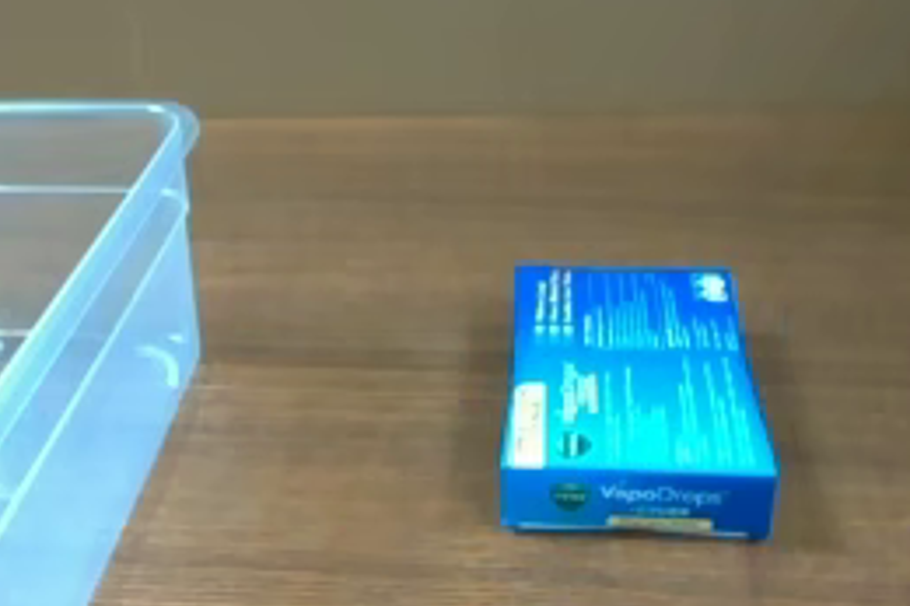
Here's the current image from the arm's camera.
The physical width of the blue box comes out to eight centimetres.
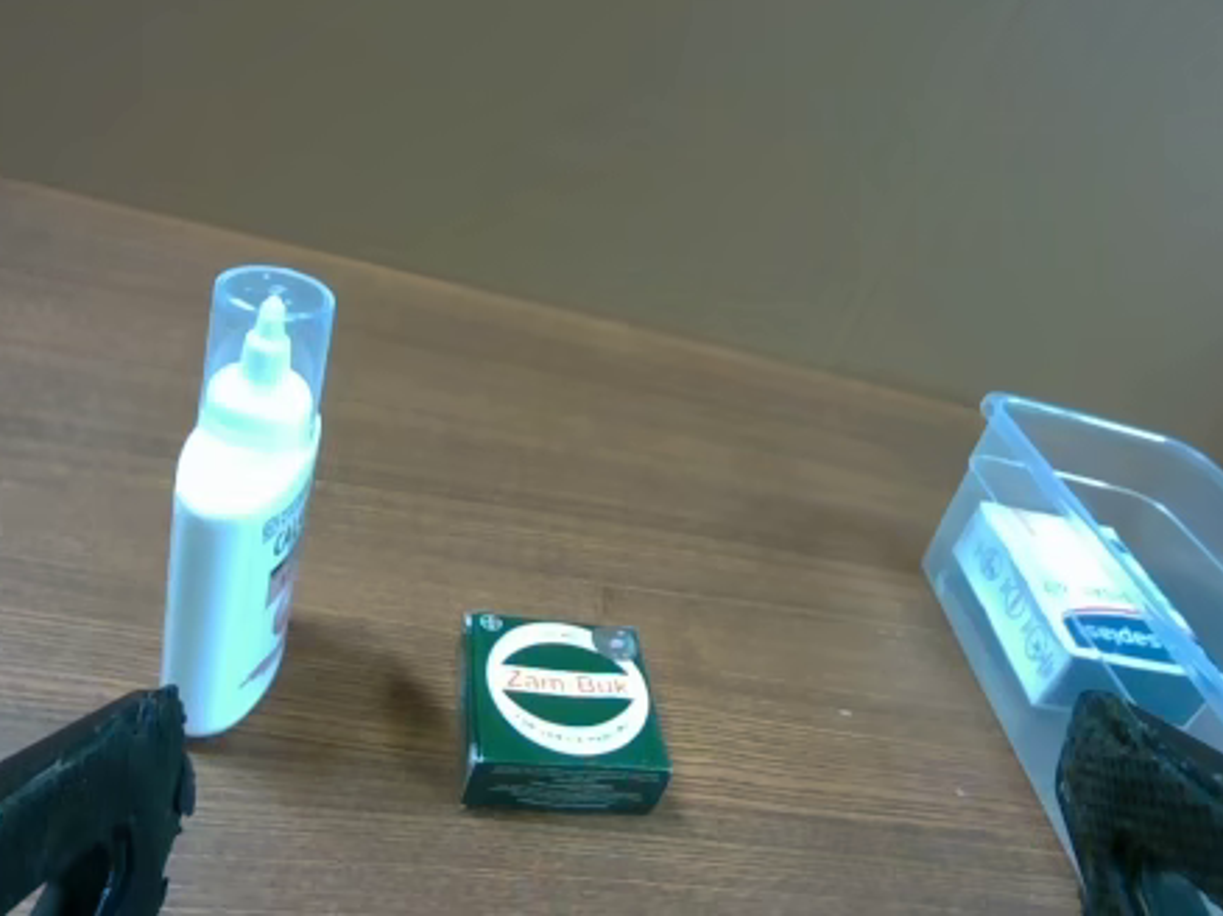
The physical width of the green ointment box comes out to six centimetres.
